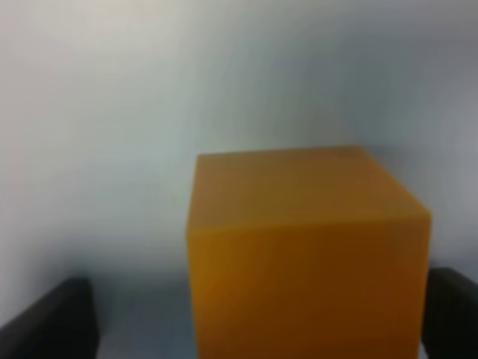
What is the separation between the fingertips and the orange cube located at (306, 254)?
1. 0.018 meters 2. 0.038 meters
2
